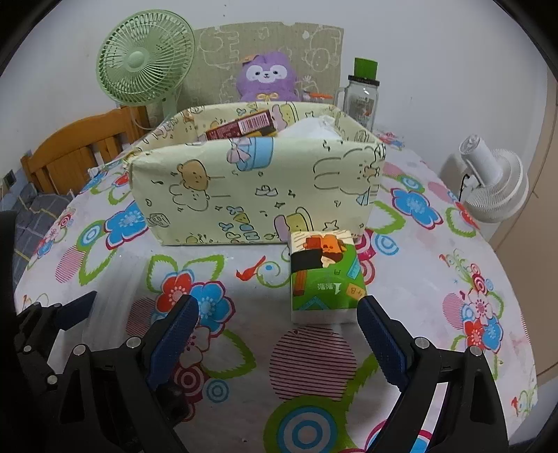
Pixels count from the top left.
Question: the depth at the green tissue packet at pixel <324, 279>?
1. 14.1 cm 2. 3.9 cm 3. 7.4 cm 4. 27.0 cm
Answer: 1. 14.1 cm

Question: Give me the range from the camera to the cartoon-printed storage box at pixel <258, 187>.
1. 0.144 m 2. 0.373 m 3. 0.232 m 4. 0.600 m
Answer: 1. 0.144 m

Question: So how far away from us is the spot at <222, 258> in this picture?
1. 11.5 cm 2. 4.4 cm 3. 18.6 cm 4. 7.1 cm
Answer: 3. 18.6 cm

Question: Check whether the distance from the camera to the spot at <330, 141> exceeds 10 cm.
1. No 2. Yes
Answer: 2. Yes

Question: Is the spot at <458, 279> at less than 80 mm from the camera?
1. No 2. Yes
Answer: 1. No

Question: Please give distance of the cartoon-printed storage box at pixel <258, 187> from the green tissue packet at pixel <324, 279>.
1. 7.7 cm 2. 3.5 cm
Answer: 1. 7.7 cm

